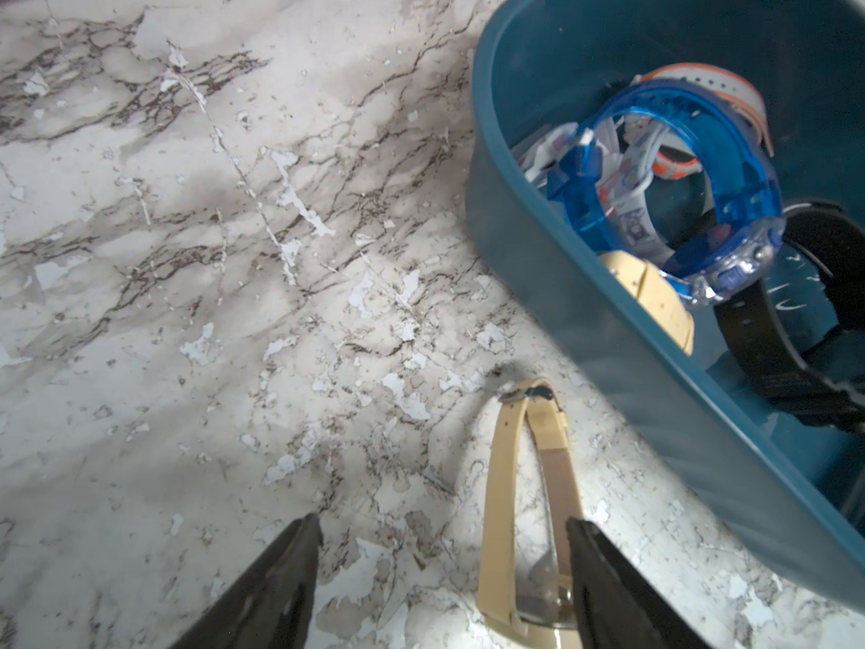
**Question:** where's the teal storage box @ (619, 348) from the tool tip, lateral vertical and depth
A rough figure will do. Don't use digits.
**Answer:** Right by fifty-four millimetres, up by thirty-three millimetres and forward by thirty-five millimetres.

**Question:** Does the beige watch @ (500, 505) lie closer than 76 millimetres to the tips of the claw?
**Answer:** Yes.

